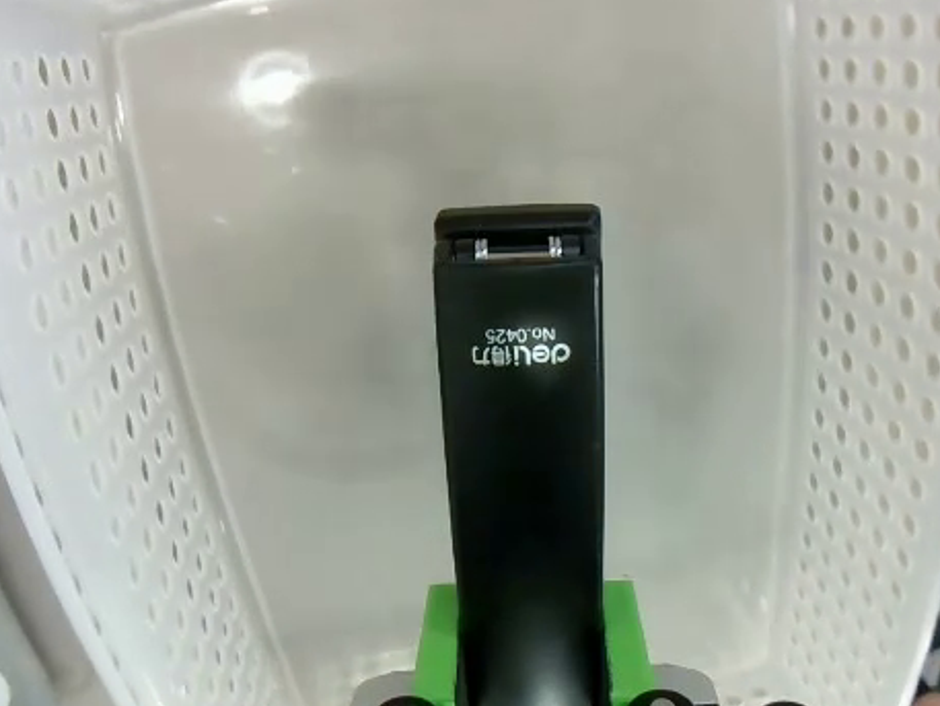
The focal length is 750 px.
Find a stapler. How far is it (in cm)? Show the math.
Location: (525, 527)
Opposite edges: (449, 493), (604, 489)
Apparent span = sqrt((604 - 449)^2 + (493 - 489)^2) = 155 px
Physical span: about 2.8 cm
Distance from the camera = focal length * physical span / apparent span = 750 * 2.8 / 155 = 13.5 cm
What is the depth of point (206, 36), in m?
0.16
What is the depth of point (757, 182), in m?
0.20
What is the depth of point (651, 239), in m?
0.20
